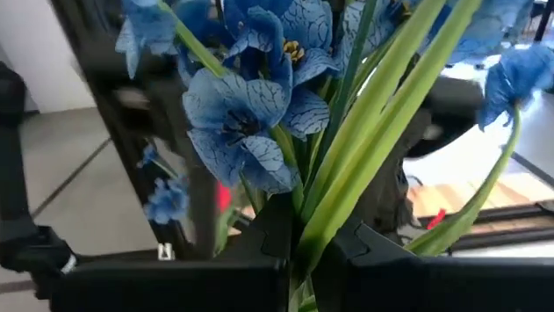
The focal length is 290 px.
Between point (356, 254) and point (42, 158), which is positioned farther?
point (42, 158)

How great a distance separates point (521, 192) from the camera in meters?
0.602

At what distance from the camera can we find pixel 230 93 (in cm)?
8.8

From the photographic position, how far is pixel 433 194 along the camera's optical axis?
0.635 m

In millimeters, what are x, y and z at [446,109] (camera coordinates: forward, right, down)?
(146, 87, -24)

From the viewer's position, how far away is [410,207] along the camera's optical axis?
0.479 metres

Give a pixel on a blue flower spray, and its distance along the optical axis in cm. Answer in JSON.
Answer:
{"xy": [246, 112], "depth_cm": 8.9}

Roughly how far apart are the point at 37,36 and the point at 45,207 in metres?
2.055

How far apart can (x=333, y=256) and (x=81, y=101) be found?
417.6 centimetres

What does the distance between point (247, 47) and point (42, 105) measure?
4342 millimetres

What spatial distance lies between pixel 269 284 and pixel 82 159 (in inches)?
129.00

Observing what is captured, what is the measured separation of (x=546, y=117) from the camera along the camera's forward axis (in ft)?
8.273

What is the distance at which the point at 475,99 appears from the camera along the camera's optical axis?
0.142m

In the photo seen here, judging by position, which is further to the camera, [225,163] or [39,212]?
[39,212]

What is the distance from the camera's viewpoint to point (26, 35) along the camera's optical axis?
9.758 ft

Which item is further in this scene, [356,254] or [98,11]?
[98,11]

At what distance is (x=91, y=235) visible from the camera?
1788mm

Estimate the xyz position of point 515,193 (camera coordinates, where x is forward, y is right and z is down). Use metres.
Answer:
(0.598, 0.504, 0.080)
